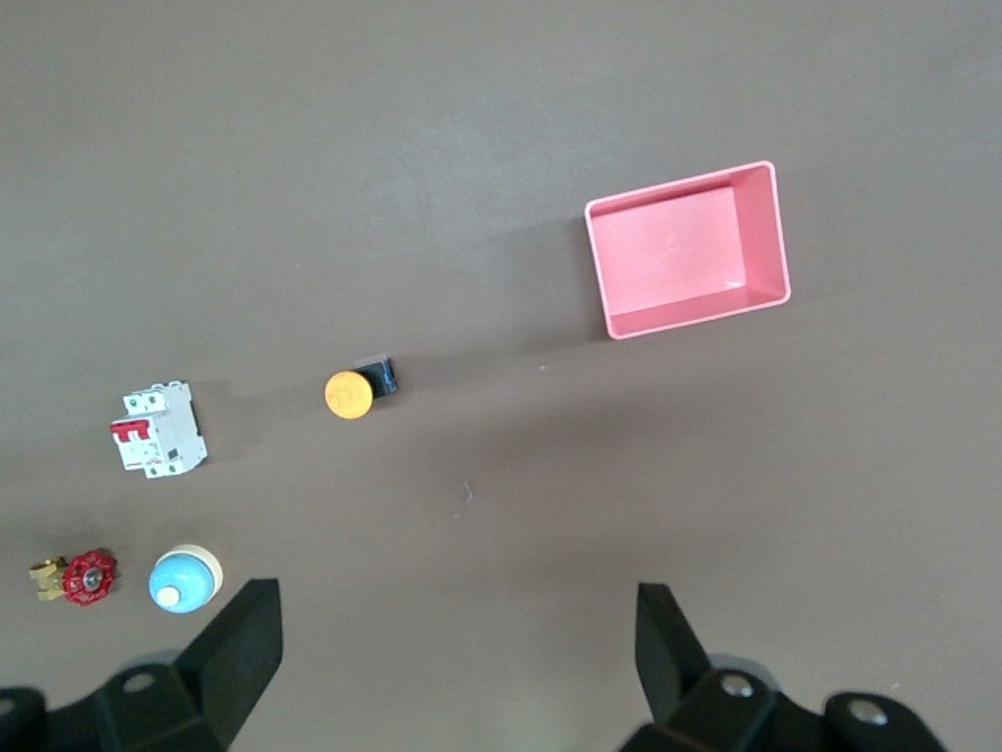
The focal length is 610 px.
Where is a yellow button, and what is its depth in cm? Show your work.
Pixel: (349, 392)
Edges: (349, 372), (349, 419)
Apparent size = 419 − 372 = 47 px
Real size ≈ 3.7 cm
Depth = focal length × real size / apparent size = 610 × 3.7 / 47 = 48.0 cm
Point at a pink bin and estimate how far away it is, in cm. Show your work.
Pixel: (686, 251)
Edges: (596, 270), (780, 231)
Apparent size = √((780 − 596)² + (270 − 231)²) = 188 px
Real size ≈ 14.9 cm
Depth = focal length × real size / apparent size = 610 × 14.9 / 188 = 48.3 cm
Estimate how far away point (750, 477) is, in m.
0.569
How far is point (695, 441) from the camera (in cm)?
56.3
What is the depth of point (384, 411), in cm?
56.3
